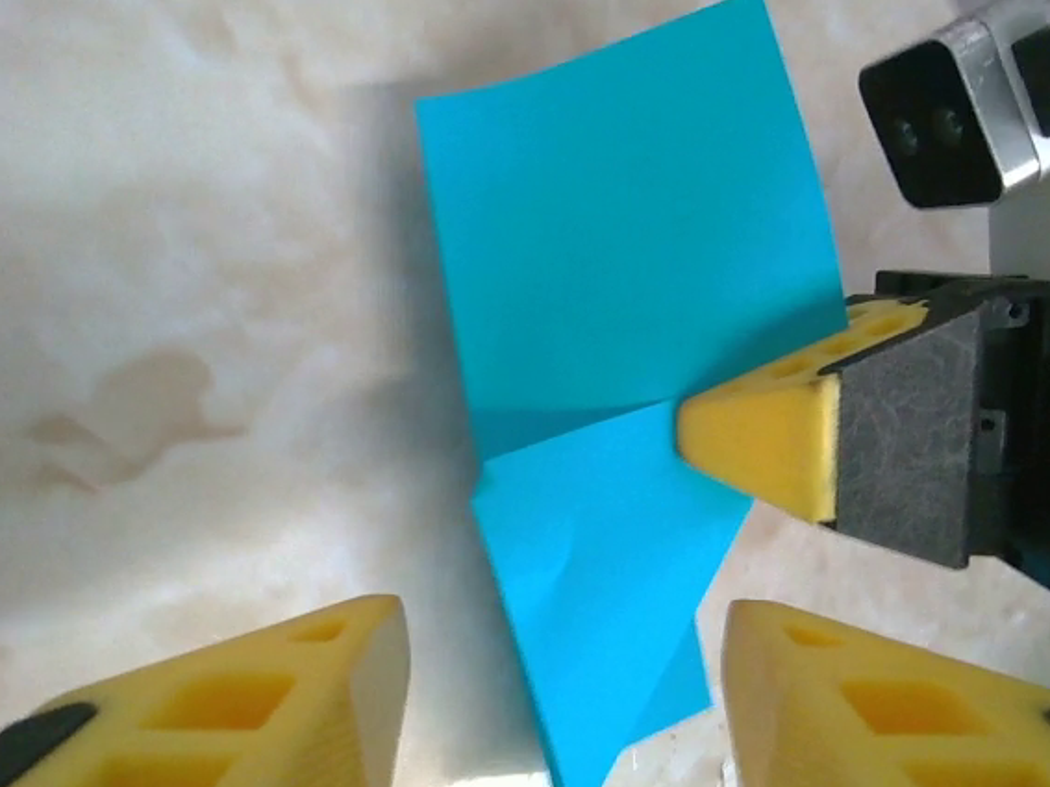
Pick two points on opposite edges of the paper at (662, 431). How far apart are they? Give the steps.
True span ≈ 18.7 cm
Edge pixels: (607, 49), (702, 707)
Span in the image = √((702 - 607)² + (707 - 49)²) = 665 px
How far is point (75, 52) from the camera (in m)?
0.180
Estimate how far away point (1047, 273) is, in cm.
18.1
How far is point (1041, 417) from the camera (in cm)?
16.2
